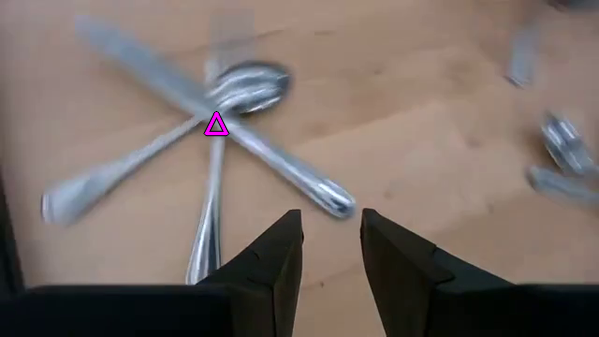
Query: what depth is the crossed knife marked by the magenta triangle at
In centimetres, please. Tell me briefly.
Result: Maybe 20.5 centimeters.
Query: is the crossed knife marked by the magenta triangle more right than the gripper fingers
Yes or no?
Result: No
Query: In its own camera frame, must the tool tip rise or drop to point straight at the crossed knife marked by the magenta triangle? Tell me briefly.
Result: The answer is up.
